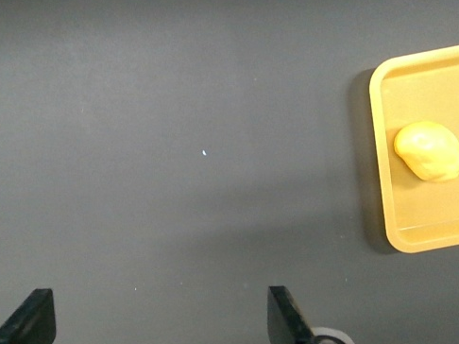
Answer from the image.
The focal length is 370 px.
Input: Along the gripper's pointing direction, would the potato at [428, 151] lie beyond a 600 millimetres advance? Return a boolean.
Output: false
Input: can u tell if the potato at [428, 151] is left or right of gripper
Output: right
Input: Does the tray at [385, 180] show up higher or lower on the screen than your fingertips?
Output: higher
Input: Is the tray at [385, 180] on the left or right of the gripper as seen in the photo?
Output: right
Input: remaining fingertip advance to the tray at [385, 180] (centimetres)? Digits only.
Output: 32.4
